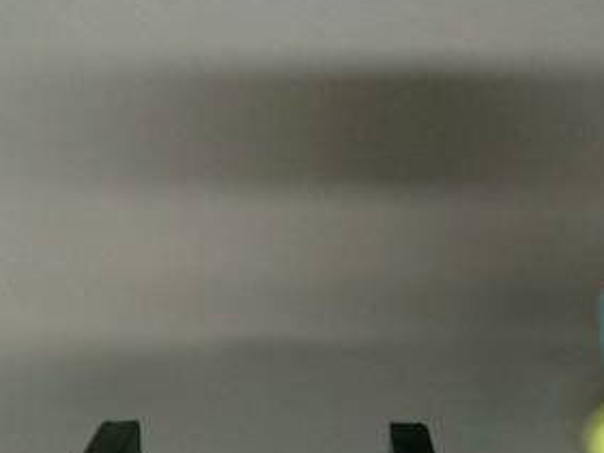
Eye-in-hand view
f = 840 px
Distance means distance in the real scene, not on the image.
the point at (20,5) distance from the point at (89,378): 0.10m
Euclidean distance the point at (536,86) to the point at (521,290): 0.05m
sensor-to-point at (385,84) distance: 0.20m
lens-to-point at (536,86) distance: 0.20m
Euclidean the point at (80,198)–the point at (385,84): 0.08m
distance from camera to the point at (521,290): 0.22m
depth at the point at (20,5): 0.20m
